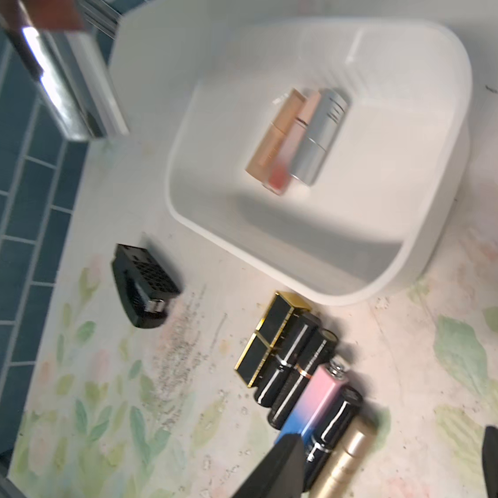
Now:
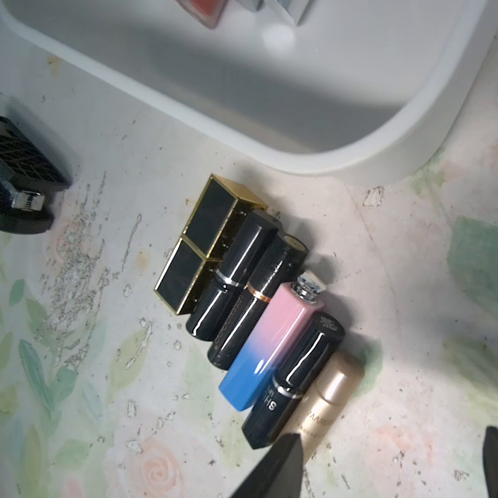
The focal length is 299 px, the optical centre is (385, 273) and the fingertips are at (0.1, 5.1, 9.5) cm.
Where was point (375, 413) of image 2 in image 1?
[386, 466]
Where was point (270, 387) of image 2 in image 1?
[309, 443]
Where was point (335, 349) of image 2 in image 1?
[356, 414]
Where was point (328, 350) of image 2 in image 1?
[351, 414]
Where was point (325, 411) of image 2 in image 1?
[348, 462]
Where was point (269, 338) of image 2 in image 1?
[309, 405]
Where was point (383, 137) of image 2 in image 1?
[388, 274]
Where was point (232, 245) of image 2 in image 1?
[288, 337]
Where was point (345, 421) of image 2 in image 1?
[364, 473]
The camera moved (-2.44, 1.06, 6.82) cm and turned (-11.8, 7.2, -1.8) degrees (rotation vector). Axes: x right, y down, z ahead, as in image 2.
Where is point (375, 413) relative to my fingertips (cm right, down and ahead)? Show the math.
In image 1: (386, 466)
Lens distortion: small
With the camera's turn undone = (386, 466) rotated by (11.8, -7.2, 1.8) degrees = (345, 389)
Disparity in x = 345 − 375 = -30 px
Pixels from centre = 345 − 385 = -40 px
Depth = (focal length × move right − pixels from centre × move ahead) / disparity = (299 × (-2.44) − (-40) × 6.82) / (-30) = (-729.56 − (-272.8)) / (-30) = -456.76 / (-30) = 15.2 cm
Right of the camera ≈ -0.5 cm
Down from the camera ≈ 6.6 cm
Offset = (right, down, depth) − fingertips = (-0.5, 6.6, 15.2) − (0.1, 5.1, 9.5) = (-0.6, 1.5, 5.7) cm
Is that point where the fingertips would close? no
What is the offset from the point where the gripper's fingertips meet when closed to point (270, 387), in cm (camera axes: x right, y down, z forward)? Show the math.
In image 1: (309, 443)
Lens distortion: small, but non-square pixels can throw off triangulation
Estimated depth ≈ 15.4 cm
Right of the camera ≈ -5.9 cm
Down from the camera ≈ 5.5 cm
Offset = (right, down, depth) − fingertips = (-5.9, 5.5, 15.4) − (0.1, 5.1, 9.5) = (-6.0, 0.4, 5.9) cm
Is that point where the fingertips would close? no
